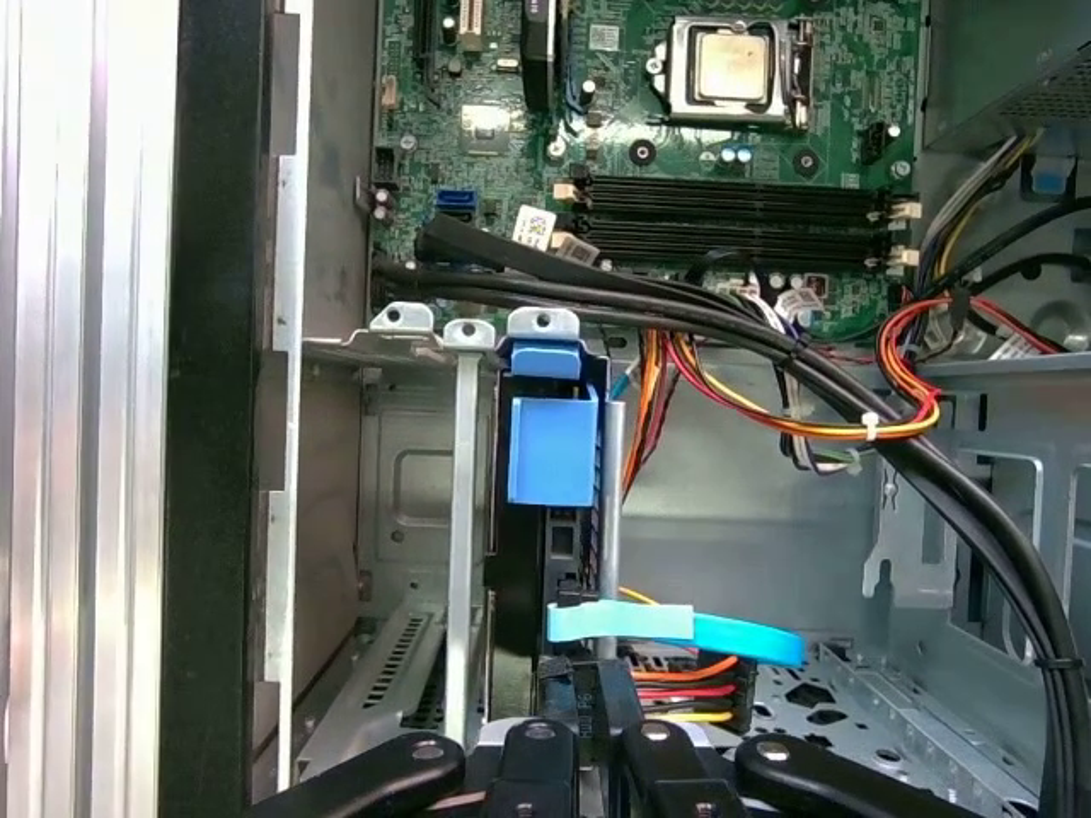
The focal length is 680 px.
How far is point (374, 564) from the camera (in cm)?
31.8
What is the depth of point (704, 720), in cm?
16.8
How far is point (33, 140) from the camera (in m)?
0.312
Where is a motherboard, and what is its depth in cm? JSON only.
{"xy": [665, 132], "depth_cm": 30.3}
